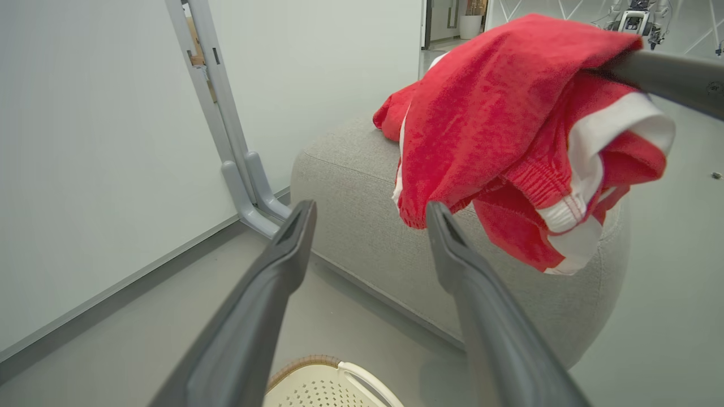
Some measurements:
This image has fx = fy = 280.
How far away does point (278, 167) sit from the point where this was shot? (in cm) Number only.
84.6
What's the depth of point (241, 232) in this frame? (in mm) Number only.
823
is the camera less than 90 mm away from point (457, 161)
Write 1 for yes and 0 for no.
0
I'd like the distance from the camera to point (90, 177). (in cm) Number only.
50.2
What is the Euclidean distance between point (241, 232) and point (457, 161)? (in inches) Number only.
31.1
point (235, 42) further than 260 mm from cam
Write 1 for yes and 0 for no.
1
